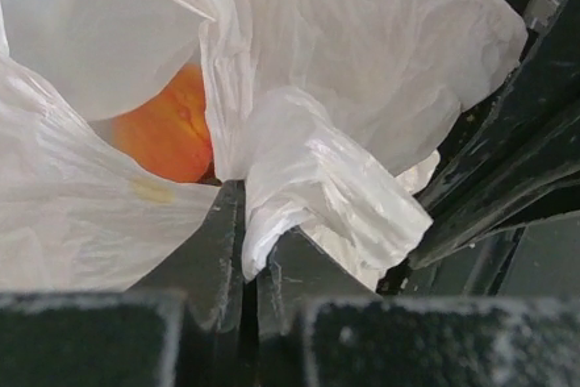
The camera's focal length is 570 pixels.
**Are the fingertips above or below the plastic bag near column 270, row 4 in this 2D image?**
Below

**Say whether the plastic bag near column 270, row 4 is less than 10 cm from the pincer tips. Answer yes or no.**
Yes

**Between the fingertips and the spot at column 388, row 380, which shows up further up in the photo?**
The fingertips

